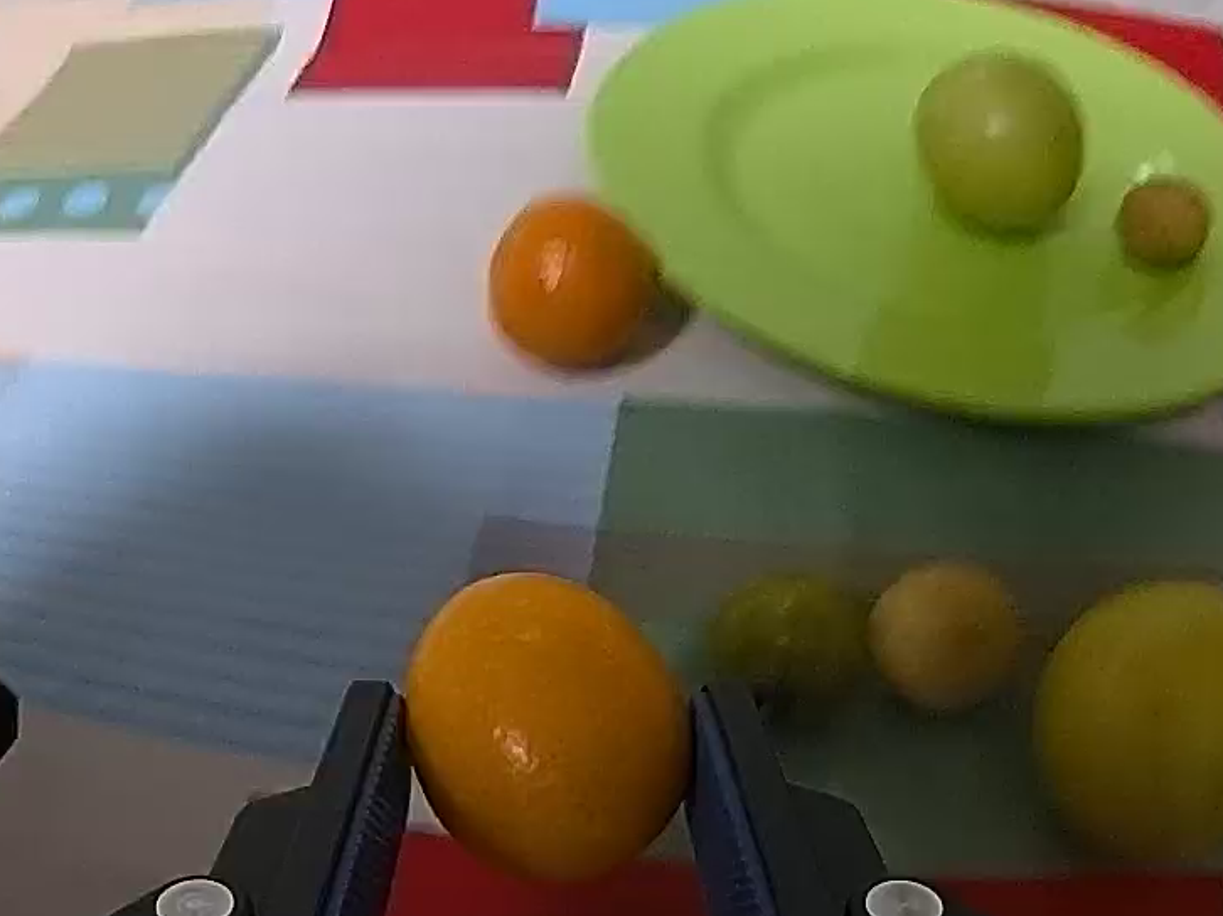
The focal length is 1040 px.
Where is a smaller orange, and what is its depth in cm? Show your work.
Location: (573, 285)
Opposite edges: (497, 243), (642, 323)
Size in pixels = sqrt((642 - 497)^2 + (323 - 243)^2) = 166 px
Physical size ≈ 3.8 cm
Depth = focal length * physical size / size in pixels = 1040 * 3.8 / 166 = 23.8 cm
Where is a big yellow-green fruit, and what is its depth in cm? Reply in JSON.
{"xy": [1171, 687], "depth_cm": 13.8}
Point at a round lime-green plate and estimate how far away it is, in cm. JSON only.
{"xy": [750, 133], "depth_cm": 31.3}
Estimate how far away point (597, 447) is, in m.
0.237
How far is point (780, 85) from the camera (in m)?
0.330
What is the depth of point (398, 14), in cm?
38.7
